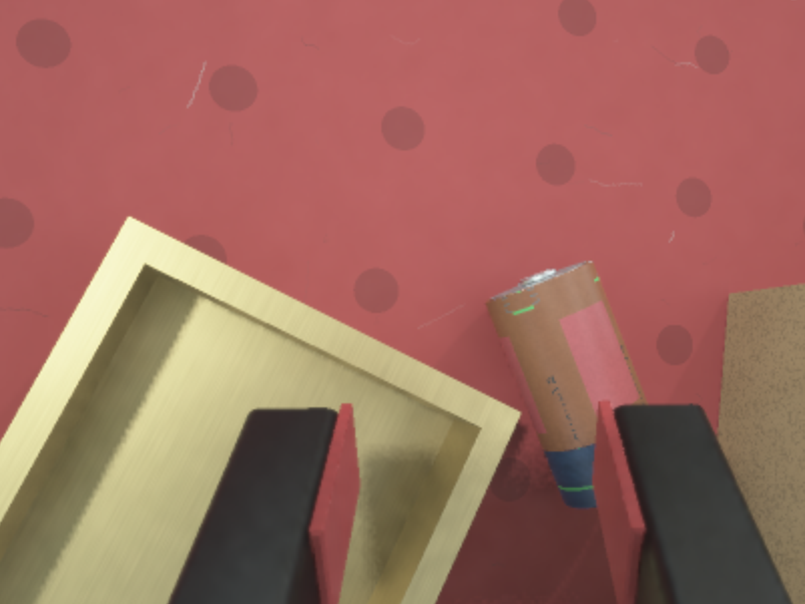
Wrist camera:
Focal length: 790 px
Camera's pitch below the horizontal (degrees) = 79
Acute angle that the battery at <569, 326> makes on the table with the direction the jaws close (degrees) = 68
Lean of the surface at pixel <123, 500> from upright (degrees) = 90
